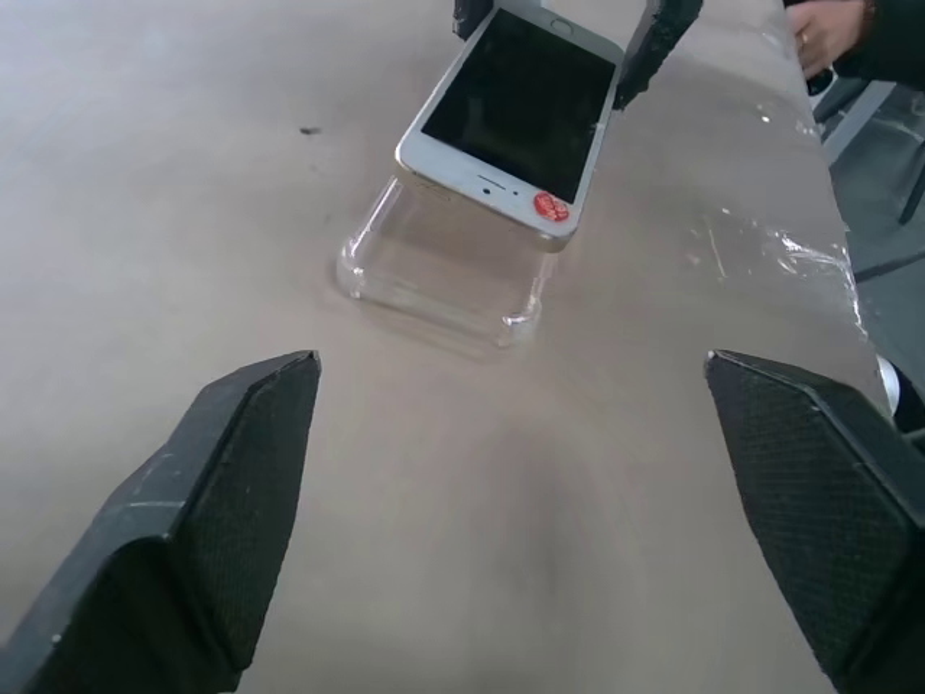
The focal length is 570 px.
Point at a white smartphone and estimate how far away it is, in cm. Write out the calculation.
Location: (509, 129)
Endpoints: (445, 76), (597, 154)
Size in the image = √((597 − 445)² + (154 − 76)²) = 171 px
Physical size ≈ 5.5 cm
Distance = focal length × physical size / size in the image = 570 × 5.5 / 171 = 18.3 cm
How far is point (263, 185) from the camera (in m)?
0.185
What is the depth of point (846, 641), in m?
0.065
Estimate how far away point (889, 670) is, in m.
0.061
